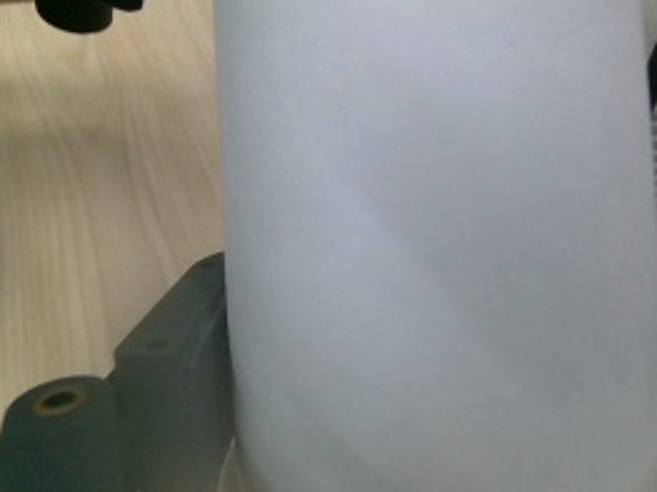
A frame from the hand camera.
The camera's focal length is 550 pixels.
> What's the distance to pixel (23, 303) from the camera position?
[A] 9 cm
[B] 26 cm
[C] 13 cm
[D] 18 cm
D
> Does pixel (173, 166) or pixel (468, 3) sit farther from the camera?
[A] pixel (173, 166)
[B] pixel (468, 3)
A
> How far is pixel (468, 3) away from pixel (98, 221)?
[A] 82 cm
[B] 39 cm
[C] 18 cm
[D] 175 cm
C
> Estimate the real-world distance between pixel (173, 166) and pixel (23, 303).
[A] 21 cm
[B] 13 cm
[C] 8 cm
C
